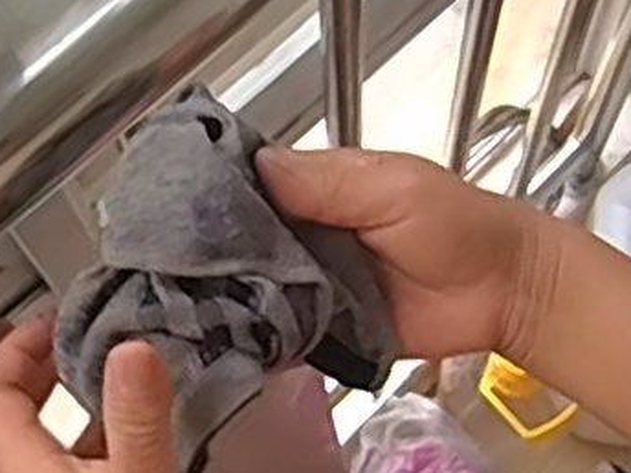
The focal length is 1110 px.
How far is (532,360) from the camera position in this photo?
42.8 cm

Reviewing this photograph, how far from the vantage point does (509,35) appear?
4.324ft

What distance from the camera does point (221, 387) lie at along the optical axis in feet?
1.223

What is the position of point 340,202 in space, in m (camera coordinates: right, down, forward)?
(0.009, -0.012, 0.394)

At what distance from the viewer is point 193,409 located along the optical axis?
37.3cm

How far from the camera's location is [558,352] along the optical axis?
16.51 inches

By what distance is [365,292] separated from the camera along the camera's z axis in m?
0.418

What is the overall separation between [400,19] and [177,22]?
22.61 inches

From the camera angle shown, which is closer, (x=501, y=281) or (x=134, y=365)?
(x=134, y=365)

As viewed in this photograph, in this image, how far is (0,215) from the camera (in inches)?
17.37

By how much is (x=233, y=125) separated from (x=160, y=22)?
0.919 m

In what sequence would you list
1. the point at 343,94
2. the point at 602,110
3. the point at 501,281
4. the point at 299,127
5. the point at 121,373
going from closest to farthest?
1. the point at 121,373
2. the point at 501,281
3. the point at 343,94
4. the point at 299,127
5. the point at 602,110

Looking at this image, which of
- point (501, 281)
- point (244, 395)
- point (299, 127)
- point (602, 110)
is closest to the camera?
point (244, 395)

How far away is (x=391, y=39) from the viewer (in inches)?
29.40

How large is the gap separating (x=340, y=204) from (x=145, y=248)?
72 mm

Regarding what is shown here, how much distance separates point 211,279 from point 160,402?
0.050 metres

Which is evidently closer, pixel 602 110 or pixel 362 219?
pixel 362 219

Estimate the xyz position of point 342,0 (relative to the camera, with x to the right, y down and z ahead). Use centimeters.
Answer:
(1.3, -11.3, 53.1)

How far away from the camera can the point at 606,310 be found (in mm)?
413

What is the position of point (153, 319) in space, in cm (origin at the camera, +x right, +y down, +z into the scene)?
(-5.4, 2.8, 36.8)

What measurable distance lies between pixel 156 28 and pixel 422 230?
3.030 feet

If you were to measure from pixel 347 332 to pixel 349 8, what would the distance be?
0.189 m

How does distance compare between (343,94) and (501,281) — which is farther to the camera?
(343,94)
